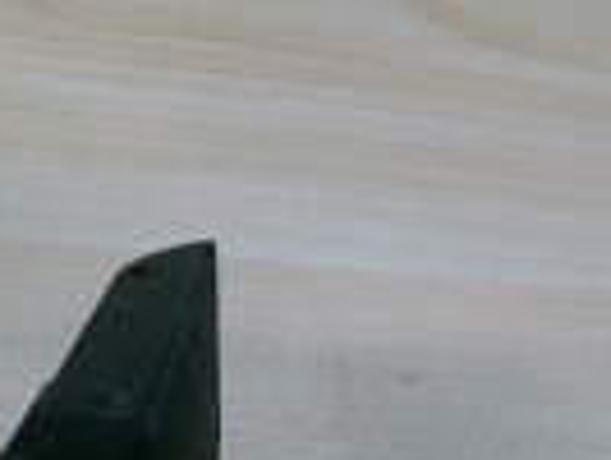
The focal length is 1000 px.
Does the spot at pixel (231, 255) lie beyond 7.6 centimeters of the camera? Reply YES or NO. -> YES
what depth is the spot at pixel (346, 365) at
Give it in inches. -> 5.8 inches from the camera.
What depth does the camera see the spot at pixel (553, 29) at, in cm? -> The spot at pixel (553, 29) sits about 18.9 centimeters away.
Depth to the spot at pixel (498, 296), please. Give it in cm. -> Its depth is about 15.4 centimeters.
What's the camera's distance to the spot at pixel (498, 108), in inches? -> Estimated at 7.0 inches.
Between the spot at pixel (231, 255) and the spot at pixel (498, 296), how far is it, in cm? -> They're about 4.2 centimeters apart.
